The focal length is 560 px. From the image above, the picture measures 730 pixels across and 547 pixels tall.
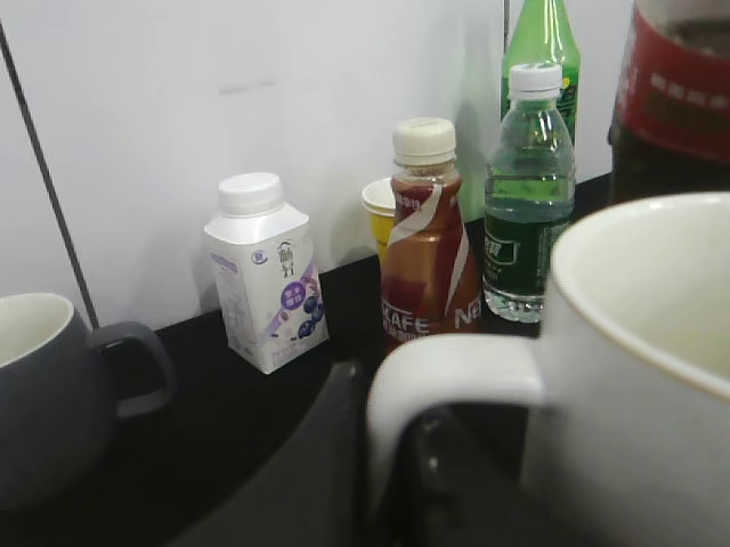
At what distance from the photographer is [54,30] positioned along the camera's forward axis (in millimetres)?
328

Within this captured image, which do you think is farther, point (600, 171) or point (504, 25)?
point (600, 171)

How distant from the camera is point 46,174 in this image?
0.35 metres

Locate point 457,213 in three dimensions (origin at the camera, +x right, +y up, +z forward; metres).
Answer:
(0.049, 0.022, 0.294)

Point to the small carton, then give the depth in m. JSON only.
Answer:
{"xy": [265, 277], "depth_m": 0.340}

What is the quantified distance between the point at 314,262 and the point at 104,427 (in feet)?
0.49

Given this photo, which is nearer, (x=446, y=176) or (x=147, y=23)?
(x=446, y=176)

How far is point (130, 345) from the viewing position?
400 mm

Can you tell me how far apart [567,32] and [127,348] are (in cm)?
38.4

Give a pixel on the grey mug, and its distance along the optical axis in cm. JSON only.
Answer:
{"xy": [63, 389], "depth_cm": 27.3}

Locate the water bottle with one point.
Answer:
(530, 194)

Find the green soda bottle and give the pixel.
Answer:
[546,58]

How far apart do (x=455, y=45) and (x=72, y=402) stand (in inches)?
15.51

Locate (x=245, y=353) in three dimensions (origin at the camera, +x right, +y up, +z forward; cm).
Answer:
(-7.9, -6.5, 37.0)

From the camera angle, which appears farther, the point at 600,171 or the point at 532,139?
the point at 600,171

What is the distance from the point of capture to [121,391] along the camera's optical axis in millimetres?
357

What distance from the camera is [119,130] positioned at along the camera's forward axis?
1.192 feet

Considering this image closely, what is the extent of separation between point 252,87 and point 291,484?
37.1cm

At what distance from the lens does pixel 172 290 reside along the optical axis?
0.42 metres

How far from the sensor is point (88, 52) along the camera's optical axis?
34.1 cm

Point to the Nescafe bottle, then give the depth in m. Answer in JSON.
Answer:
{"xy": [428, 239], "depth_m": 0.287}

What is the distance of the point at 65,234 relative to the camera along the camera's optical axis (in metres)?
0.37
